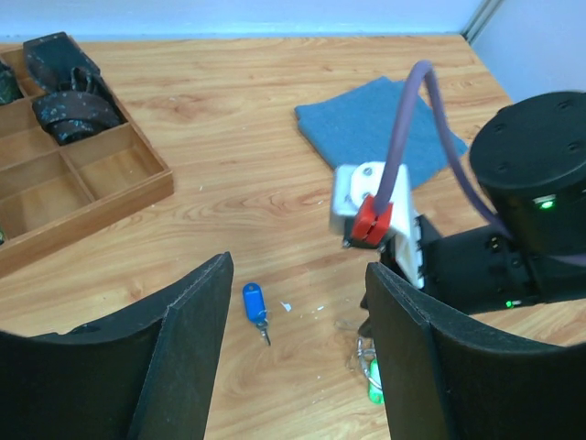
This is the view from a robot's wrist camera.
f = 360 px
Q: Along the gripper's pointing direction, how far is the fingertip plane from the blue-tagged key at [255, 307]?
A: 4.2 inches along the approach axis.
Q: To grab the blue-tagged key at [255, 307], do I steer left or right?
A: I'd say left.
